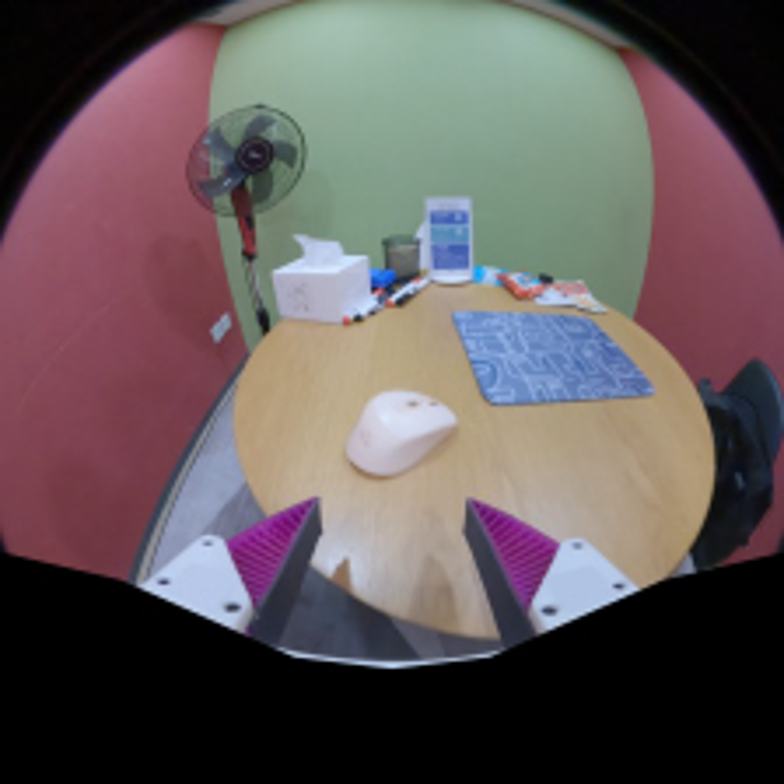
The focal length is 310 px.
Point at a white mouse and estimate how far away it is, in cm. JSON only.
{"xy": [397, 428], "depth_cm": 26.6}
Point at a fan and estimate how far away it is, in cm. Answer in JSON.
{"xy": [246, 162], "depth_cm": 67.1}
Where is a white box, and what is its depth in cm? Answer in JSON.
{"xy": [302, 288], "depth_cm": 49.3}
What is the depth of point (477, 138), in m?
0.963
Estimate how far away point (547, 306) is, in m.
0.565
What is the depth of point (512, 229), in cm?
123.9
